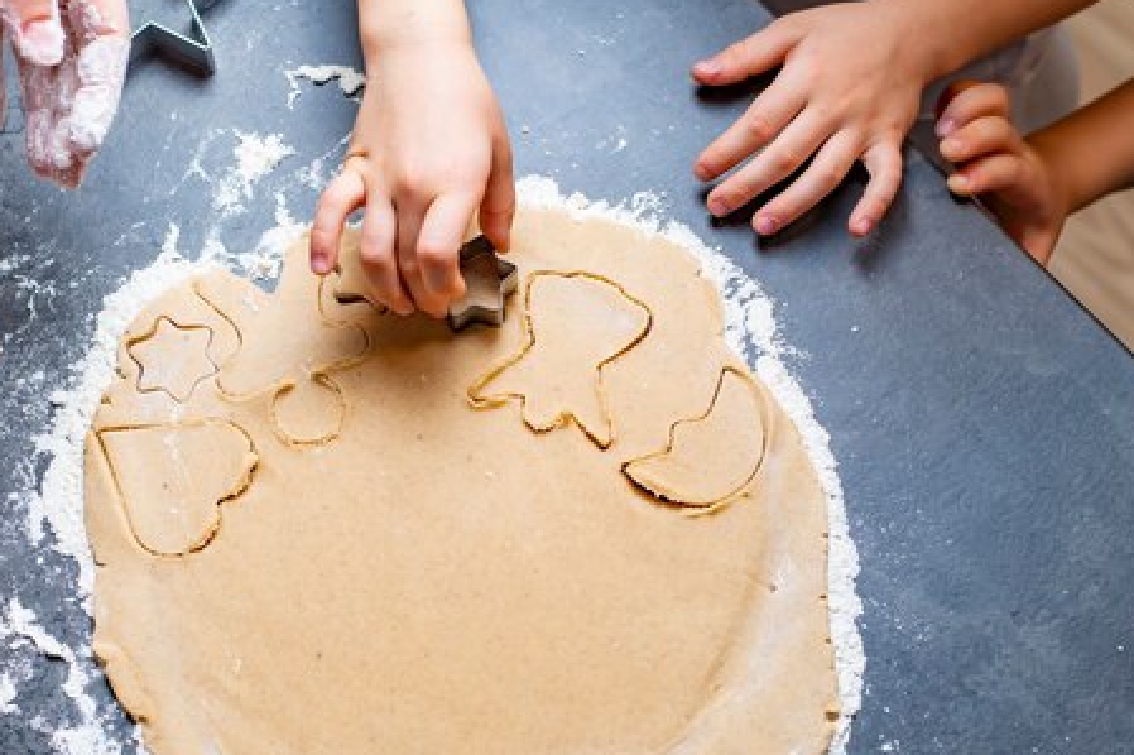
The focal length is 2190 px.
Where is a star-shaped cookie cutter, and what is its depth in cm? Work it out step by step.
Position in the image: (491, 299)
Opposite edges: (478, 321), (491, 243)
Size in pixels = √((491 − 478)² + (321 − 243)²) = 79 px
True size ≈ 3.2 cm
Distance from the camera = focal length × true size / size in pixels = 2190 × 3.2 / 79 = 88.7 cm
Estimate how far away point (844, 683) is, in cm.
83.5
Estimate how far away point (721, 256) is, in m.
0.911
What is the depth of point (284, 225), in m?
0.922
